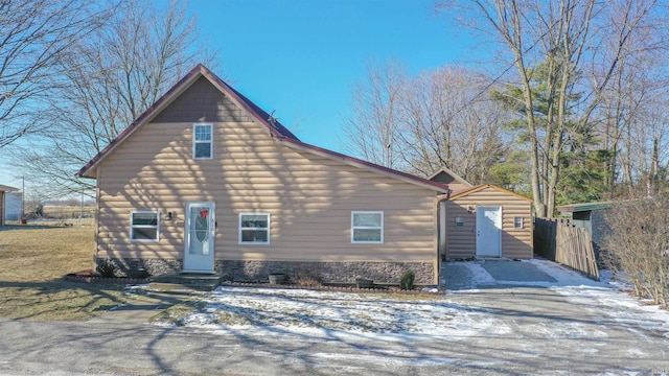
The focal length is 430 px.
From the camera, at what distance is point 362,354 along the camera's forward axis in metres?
6.09

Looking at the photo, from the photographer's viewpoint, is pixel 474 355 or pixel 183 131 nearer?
pixel 474 355

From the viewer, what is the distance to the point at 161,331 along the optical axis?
713cm

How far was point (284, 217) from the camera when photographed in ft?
38.8

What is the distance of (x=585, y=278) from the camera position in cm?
1303

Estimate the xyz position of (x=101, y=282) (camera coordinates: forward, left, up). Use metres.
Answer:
(11.47, 6.15, -2.50)

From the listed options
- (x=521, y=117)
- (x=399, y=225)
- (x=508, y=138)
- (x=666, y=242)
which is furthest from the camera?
(x=508, y=138)

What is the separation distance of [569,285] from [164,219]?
11305 mm

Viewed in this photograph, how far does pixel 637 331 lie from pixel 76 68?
13231 mm

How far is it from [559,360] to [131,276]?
1057cm

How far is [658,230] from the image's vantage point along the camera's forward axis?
913cm

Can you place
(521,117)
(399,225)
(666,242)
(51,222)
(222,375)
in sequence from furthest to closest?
(51,222)
(521,117)
(399,225)
(666,242)
(222,375)

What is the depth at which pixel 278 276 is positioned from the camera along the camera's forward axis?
1139 cm

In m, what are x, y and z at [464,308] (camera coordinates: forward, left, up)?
(9.05, -2.72, -2.52)

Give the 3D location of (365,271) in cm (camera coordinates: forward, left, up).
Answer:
(1148, -82, -220)

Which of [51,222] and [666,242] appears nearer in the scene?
[666,242]

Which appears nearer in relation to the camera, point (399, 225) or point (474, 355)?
point (474, 355)

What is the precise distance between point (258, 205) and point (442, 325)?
20.1 feet

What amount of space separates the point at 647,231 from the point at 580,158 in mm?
16044

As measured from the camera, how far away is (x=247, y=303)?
30.2 feet

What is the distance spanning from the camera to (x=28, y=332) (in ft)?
22.9

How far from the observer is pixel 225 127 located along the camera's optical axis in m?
12.0

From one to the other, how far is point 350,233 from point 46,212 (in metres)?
65.8
